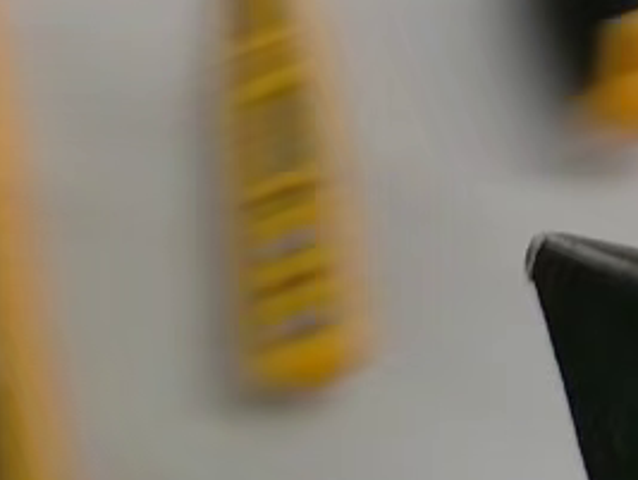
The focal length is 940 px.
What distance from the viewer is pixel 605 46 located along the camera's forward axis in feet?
0.625

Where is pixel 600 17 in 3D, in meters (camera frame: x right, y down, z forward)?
(0.053, -0.043, 0.193)

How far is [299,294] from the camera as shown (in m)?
0.163

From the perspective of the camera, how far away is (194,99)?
0.192 meters

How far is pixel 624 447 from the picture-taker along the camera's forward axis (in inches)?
3.43

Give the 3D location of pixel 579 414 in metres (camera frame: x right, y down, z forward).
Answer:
(0.025, 0.017, 0.097)

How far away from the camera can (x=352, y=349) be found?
6.24 inches

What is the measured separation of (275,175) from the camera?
0.586 ft

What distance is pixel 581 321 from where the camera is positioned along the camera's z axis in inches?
3.77

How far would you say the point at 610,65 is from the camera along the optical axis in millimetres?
189

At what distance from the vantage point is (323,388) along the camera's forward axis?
0.160 m
